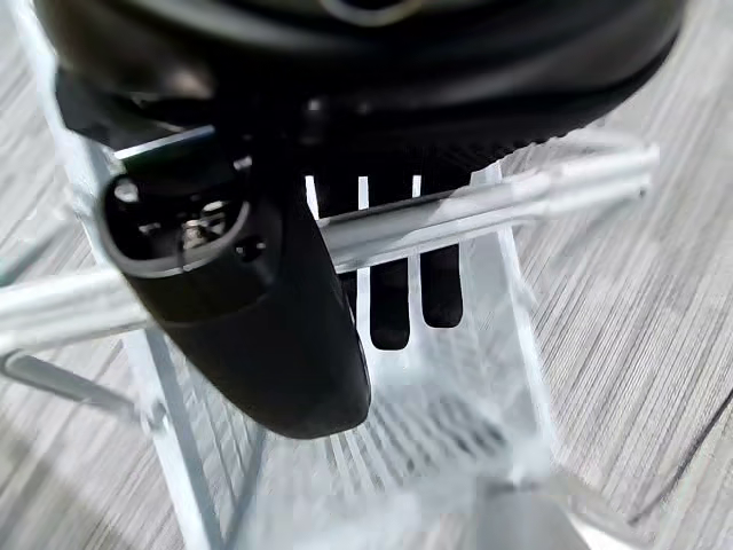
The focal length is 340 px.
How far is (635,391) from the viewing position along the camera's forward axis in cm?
59.0

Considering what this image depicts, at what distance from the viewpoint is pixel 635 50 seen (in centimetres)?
5.1

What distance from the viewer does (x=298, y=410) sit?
7.1cm

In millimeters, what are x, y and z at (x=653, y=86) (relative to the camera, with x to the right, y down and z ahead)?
(595, -411, 705)

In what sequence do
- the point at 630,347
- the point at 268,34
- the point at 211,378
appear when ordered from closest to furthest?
1. the point at 268,34
2. the point at 211,378
3. the point at 630,347

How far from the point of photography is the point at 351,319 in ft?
0.252

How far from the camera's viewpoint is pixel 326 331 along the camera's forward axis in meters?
0.064

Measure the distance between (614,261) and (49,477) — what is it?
1226 millimetres

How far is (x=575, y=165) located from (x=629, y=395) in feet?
2.103

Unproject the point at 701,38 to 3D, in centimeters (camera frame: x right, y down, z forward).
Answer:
(71.3, -52.3, 70.7)

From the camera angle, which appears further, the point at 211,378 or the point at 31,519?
the point at 31,519

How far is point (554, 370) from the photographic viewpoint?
61.9 centimetres

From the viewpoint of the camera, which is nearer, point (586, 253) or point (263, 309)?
point (263, 309)

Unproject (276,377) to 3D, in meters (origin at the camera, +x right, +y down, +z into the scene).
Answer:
(-0.016, 0.017, 0.063)

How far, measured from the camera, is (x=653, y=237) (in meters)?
0.644

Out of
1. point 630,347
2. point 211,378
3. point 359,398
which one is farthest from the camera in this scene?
point 630,347

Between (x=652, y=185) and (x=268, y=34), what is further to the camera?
(x=652, y=185)

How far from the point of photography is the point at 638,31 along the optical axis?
4.9 cm

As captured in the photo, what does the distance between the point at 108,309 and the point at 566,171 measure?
0.486ft

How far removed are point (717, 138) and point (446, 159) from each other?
0.932 m

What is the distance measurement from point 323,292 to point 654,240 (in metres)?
0.803

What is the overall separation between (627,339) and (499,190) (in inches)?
26.67

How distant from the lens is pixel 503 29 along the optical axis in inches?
1.70
